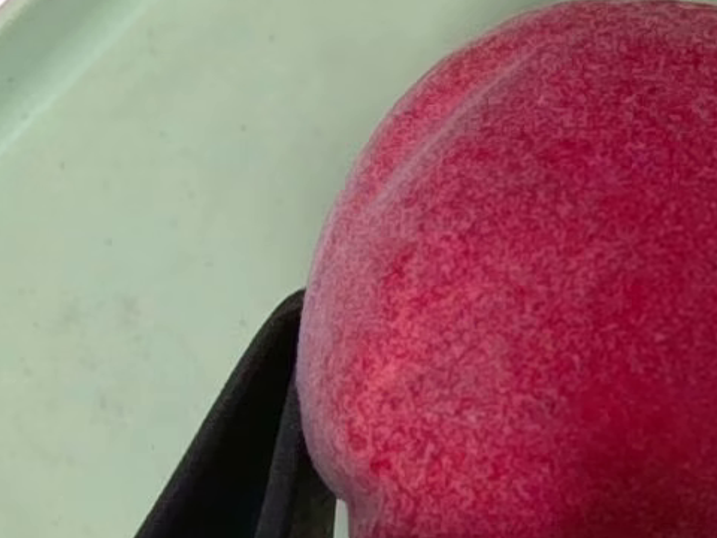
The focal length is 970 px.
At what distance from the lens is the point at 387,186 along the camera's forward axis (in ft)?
0.287

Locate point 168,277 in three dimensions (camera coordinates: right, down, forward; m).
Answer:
(-0.029, 0.002, 0.163)

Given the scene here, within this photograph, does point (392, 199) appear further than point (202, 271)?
No

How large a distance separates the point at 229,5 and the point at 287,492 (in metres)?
0.097

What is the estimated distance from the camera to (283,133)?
0.519 feet

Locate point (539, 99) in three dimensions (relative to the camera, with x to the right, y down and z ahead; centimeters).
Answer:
(1.5, -1.4, 8.1)

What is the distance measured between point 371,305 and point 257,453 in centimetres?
2.8

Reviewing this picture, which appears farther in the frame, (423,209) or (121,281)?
(121,281)

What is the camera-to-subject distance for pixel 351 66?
15.5cm

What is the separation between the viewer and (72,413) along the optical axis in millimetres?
168

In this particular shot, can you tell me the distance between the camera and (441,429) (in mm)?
74

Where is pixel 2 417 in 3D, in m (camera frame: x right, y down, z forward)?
(-0.058, 0.025, 0.172)

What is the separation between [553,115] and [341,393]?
0.029 metres

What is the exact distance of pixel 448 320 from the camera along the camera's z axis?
75 mm

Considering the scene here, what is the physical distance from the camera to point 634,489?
6.9 cm

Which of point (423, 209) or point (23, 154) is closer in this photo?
point (423, 209)

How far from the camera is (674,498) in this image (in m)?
0.069

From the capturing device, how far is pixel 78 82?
0.171 meters

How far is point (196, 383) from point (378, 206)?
83 mm

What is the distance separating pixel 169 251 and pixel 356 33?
45mm

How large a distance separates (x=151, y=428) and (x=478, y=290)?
0.100 metres
